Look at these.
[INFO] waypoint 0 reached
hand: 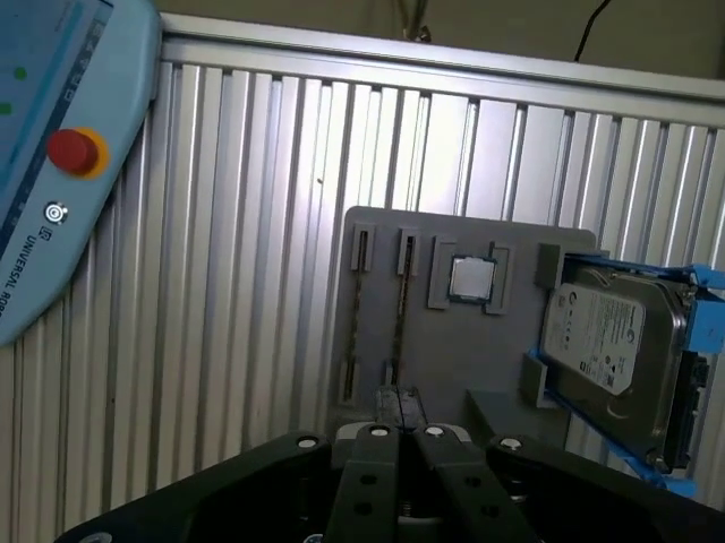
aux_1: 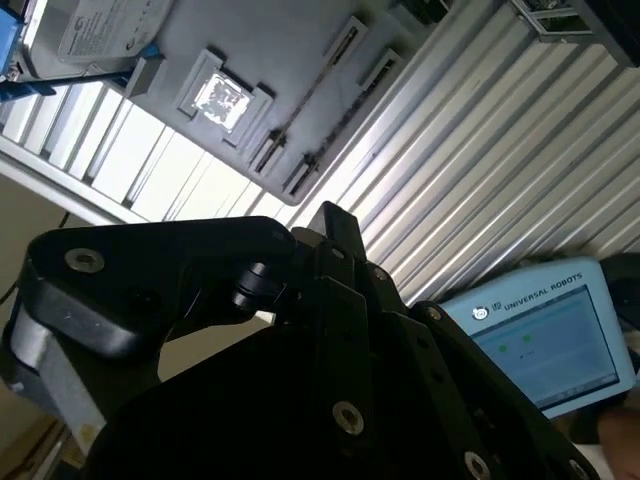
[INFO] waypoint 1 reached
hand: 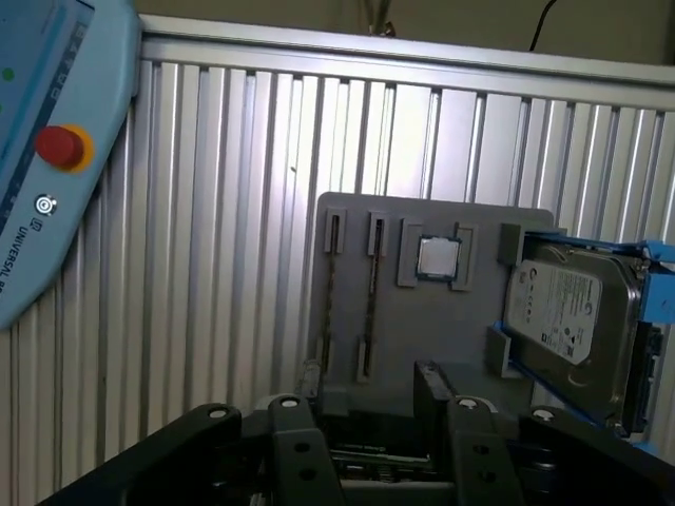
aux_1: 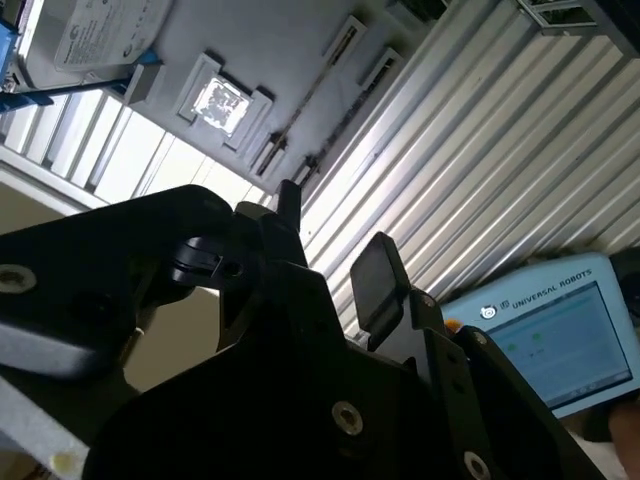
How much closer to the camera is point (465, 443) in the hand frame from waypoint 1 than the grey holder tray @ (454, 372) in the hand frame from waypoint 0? 0.286 m
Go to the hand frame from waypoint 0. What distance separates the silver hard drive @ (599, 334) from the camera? 0.289 m
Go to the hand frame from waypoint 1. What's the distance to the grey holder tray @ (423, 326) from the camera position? 0.371 m
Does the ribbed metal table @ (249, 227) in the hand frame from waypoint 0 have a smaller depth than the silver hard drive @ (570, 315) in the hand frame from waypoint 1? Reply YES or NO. NO
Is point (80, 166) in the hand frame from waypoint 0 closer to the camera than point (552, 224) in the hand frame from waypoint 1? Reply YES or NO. YES
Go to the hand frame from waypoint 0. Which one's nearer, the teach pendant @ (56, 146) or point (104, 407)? the teach pendant @ (56, 146)
